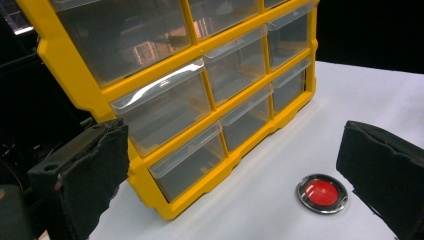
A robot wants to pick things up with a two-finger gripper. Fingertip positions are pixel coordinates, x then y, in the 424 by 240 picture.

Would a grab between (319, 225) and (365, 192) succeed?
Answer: No

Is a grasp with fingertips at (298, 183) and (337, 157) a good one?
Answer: No

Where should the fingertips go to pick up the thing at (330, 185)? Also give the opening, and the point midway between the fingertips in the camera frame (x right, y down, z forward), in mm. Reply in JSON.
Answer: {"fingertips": [[289, 187], [356, 203]], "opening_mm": 84, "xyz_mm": [150, 103, 298]}

